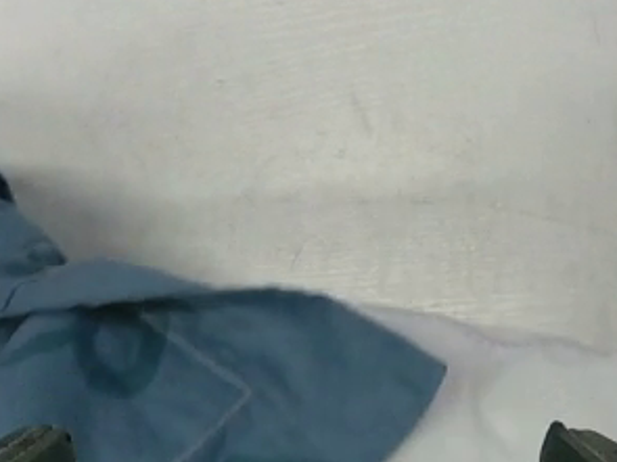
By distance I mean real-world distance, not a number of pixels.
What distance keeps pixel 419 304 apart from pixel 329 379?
17.9 cm

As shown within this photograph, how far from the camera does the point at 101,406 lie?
0.798 feet

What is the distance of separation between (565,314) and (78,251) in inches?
10.67

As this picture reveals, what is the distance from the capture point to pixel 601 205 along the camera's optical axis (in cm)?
39.5

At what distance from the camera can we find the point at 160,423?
0.241 meters

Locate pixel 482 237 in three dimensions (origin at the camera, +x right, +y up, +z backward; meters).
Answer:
(0.087, -0.005, -0.409)

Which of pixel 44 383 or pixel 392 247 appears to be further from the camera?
pixel 392 247

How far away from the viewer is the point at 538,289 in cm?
39.6

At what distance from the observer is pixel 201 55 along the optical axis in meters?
0.474

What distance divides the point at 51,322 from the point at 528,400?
0.490ft

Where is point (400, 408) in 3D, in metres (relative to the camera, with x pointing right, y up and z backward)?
(0.027, -0.052, -0.230)

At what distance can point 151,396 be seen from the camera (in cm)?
24.8

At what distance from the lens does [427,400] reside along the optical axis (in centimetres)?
22.9

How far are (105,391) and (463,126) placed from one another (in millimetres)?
247

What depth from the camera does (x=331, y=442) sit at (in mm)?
233

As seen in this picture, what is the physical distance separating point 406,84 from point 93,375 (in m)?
0.250

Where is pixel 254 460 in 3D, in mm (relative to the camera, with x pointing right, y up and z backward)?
(-16, -68, -234)

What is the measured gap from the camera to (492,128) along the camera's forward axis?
0.418m

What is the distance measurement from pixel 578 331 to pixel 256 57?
0.740 ft

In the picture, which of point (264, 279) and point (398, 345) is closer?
point (398, 345)

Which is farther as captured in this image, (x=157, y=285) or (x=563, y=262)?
(x=563, y=262)
